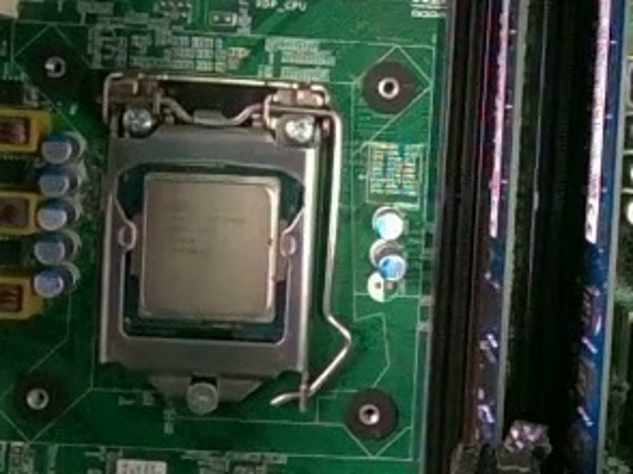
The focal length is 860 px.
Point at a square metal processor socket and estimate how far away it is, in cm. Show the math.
Pixel: (209, 242)
Edges: (205, 322), (213, 176)
Apparent size = √((213 - 205)² + (322 - 176)²) = 146 px
Physical size ≈ 3.3 cm
Distance from the camera = focal length · physical size / apparent size = 860 · 3.3 / 146 = 19.4 cm
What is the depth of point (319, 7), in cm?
19.5
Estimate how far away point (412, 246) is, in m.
0.197
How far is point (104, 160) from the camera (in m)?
0.189
